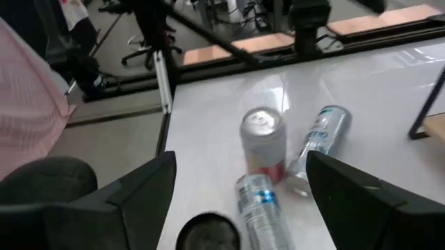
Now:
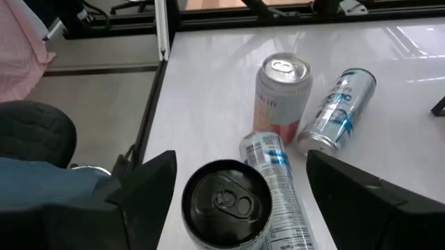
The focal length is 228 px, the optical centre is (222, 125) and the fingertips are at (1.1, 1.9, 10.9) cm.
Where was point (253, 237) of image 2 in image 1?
out of view
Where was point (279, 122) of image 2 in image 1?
[265, 165]
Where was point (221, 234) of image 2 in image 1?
out of view
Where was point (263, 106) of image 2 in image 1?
[248, 154]
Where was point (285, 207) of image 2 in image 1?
[273, 243]
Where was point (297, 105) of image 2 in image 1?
[277, 149]
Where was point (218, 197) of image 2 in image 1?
[202, 244]
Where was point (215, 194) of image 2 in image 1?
[200, 242]
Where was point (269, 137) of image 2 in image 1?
[257, 179]
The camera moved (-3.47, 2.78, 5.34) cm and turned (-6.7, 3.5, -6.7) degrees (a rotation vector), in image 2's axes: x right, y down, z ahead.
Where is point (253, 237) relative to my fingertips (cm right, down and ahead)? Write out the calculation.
Same point in image 1: out of view, so can't triangulate
Depth by eye: about 12.3 cm
Right of the camera = (x - centre x) * depth / focal length = (253 - 222) * 12.3 / 228 = 1.7 cm
Down from the camera = (y - centre y) * depth / focal length = (237 - 125) * 12.3 / 228 = 6.0 cm
Offset = (right, down, depth) - fingertips = (1.7, 6.0, 12.3) - (1.1, 1.9, 10.9) = (0.6, 4.1, 1.4) cm
Between the fingers? no
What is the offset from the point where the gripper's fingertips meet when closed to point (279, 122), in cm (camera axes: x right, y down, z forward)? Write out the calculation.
Same point in image 1: (265, 165)
Lens distortion: small
With the camera's turn undone = (265, 165) rotated by (6.7, -3.5, 6.7) degrees = (247, 142)
Shift in x = 247 - 279 = -32 px
Pixels from centre = 247 - 222 = 25 px
Depth = (focal length * move right - pixels from centre * move ahead) / shift = (228 * (-3.47) - 25 * 5.34) / (-32) = (-791.16 - 133.5) / (-32) = -924.66 / (-32) = 28.9 cm
Right of the camera = (x - centre x) * depth / focal length = (279 - 222) * 28.9 / 228 = 7.2 cm
Down from the camera = (y - centre y) * depth / focal length = (122 - 125) * 28.9 / 228 = -0.4 cm
Offset = (right, down, depth) - fingertips = (7.2, -0.4, 28.9) - (1.1, 1.9, 10.9) = (6.1, -2.3, 18.0) cm
Between the fingers? no
